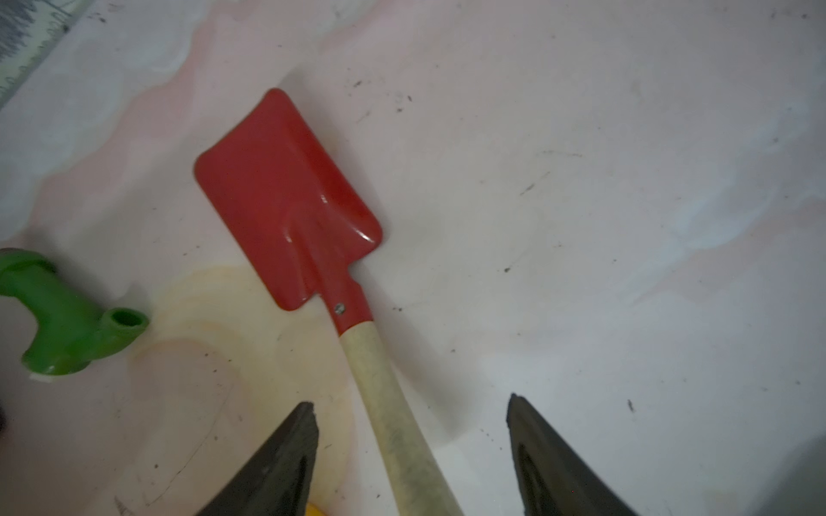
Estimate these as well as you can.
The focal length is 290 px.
[request] From fingertips to the wooden handle at column 423, row 493, what's the distance? Tell me briefly.
[reply] Looks like 2.6 centimetres.
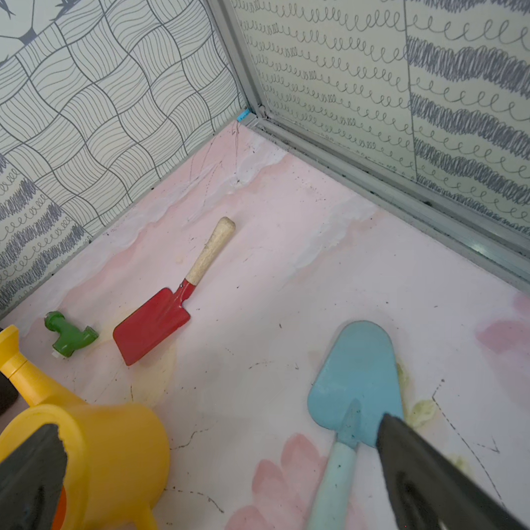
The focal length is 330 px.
[request] From fingertips to the yellow watering can at column 113, row 437, what's the distance? Tell me briefly.
[reply] Looks like 20.7 centimetres.
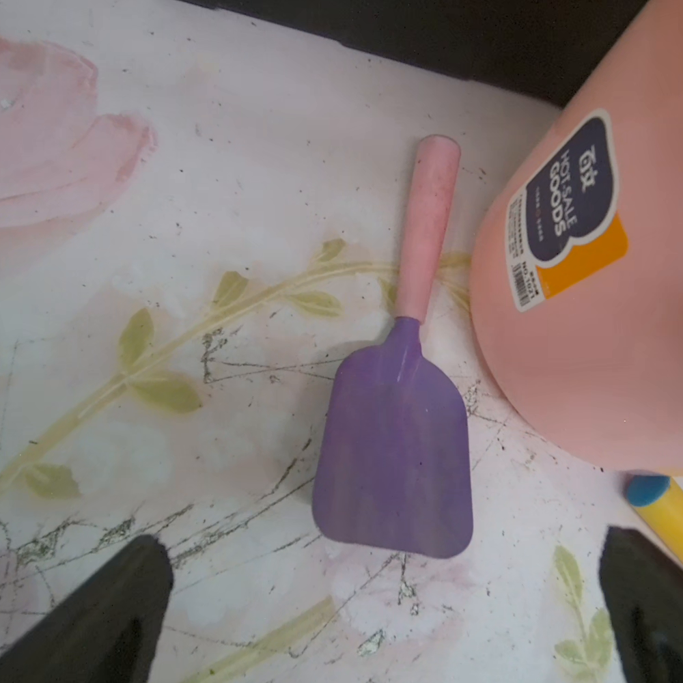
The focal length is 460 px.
[request] From fingertips to the purple scoop at column 391, row 492, what's the distance? Tell me briefly.
[reply] Looks like 11.3 centimetres.
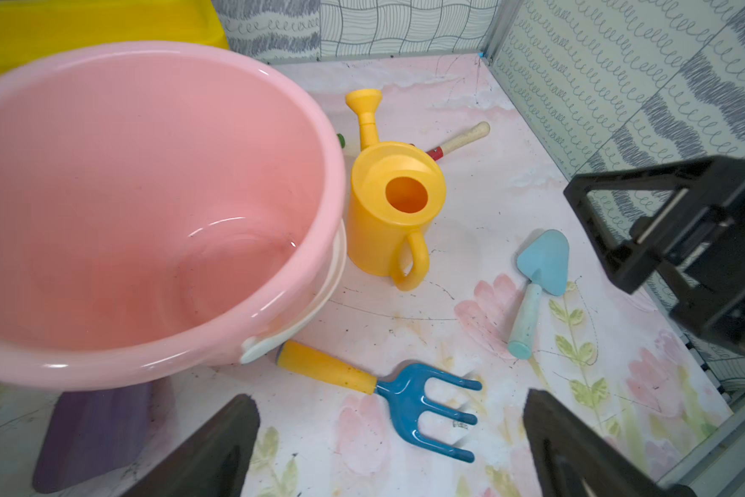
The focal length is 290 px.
[request] From fingertips to the blue fork at column 304, row 360, what's the distance? Tell me briefly.
[reply] Looks like 21.1 centimetres.
